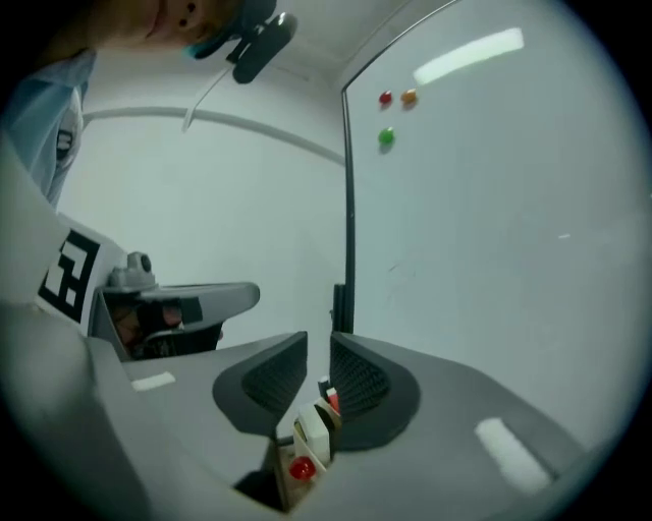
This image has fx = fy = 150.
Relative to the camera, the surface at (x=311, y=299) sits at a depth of 33.6 inches.
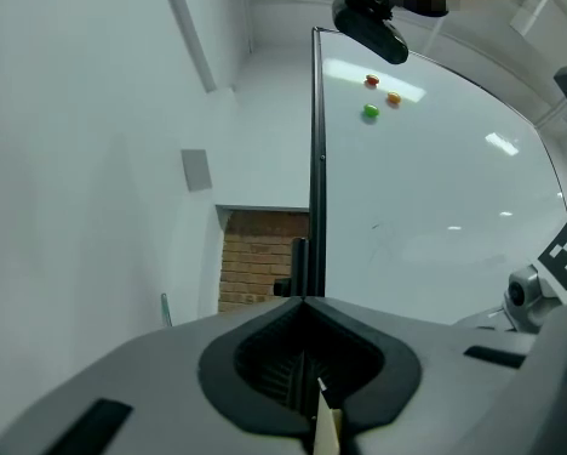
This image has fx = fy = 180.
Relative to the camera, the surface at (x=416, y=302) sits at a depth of 7.6 inches.
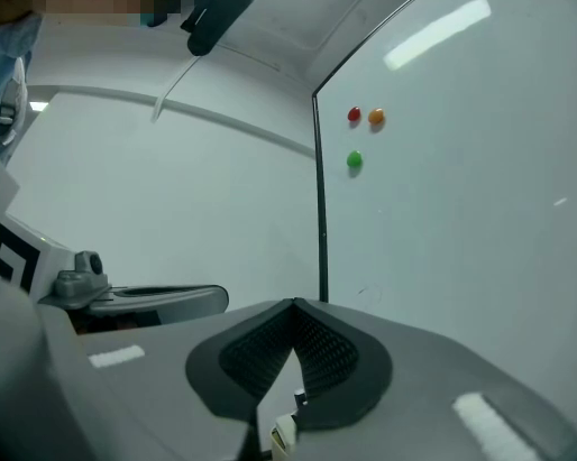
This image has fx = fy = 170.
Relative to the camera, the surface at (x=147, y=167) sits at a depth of 28.1 inches.
